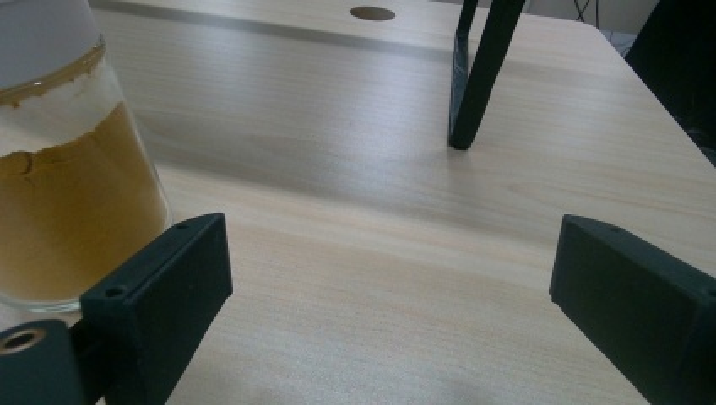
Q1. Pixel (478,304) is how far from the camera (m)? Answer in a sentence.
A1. Pixel (478,304) sits 0.064 m from the camera.

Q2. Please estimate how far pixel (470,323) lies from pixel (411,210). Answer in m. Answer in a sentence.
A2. Pixel (470,323) and pixel (411,210) are 0.027 m apart.

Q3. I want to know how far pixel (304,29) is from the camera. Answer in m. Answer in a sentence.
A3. In camera coordinates, pixel (304,29) has a depth of 0.157 m.

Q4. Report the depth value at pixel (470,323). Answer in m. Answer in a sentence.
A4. The camera is separated from pixel (470,323) by 0.061 m.

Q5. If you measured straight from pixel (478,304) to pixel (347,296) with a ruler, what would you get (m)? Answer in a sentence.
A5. Taking depth into account, pixel (478,304) and pixel (347,296) are 0.023 m apart.

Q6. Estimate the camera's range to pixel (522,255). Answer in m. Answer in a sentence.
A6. The camera is separated from pixel (522,255) by 0.073 m.

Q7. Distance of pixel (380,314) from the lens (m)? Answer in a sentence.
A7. The distance between the lens and pixel (380,314) is 0.061 m.

